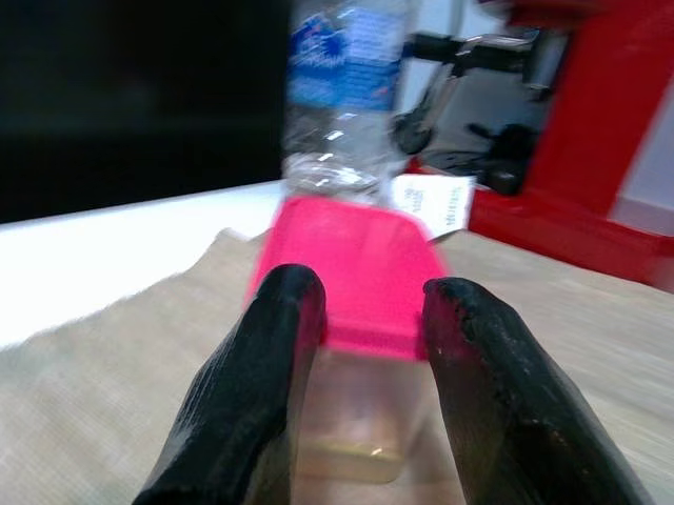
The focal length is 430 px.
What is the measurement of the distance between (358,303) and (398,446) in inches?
2.09

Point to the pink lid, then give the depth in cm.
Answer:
(353, 247), 15.0 cm

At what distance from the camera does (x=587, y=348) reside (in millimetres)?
221

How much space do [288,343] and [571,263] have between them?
313mm

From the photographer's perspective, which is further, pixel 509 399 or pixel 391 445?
pixel 391 445

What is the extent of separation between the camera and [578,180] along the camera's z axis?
30.7 centimetres

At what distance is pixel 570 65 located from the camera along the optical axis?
29.6cm

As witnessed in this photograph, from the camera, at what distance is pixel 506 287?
10.81 inches

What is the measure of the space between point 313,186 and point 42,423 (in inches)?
6.42

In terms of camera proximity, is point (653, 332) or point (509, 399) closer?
point (509, 399)

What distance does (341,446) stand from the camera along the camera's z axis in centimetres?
13.1

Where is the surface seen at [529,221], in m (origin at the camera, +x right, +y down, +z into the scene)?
(0.151, -0.020, 0.330)

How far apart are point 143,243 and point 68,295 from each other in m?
0.064

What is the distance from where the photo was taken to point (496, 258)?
313 millimetres

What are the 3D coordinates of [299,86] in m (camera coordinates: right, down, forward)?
(-0.019, -0.084, 0.222)

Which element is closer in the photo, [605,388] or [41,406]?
[41,406]

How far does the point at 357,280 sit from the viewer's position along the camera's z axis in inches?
4.93

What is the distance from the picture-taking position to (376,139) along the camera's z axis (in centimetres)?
23.1
